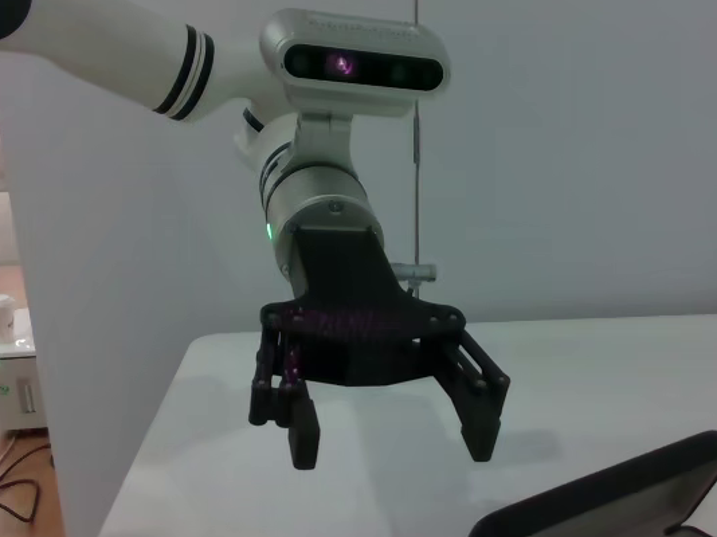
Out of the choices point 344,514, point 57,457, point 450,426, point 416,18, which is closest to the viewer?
point 344,514

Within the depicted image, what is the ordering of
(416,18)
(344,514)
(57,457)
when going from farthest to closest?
(57,457) → (416,18) → (344,514)

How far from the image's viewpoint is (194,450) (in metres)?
0.581

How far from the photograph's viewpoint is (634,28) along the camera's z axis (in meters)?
0.720

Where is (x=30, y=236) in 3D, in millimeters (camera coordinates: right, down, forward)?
(-301, -29, 765)

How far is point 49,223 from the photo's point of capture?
760 mm

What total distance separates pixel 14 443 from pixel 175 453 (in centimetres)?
159.8

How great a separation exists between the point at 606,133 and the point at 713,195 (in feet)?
0.410

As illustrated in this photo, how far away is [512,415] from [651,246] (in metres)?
0.277

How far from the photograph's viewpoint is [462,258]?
0.784 m

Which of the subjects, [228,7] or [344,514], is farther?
[228,7]

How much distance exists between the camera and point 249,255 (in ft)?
2.543

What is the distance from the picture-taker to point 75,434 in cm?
82.8

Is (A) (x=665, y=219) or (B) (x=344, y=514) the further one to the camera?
(A) (x=665, y=219)

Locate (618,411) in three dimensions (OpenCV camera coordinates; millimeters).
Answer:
(198, 109, 613)

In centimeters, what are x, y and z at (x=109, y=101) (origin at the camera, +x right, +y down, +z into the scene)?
(-21.7, -14.6, 72.5)

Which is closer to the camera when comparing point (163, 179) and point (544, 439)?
point (544, 439)

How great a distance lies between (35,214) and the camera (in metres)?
0.757

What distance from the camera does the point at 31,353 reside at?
1995mm

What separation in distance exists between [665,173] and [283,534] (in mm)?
500

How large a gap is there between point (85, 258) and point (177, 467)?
287 mm

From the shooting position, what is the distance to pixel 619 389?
0.646 m

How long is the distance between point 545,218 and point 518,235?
30 mm
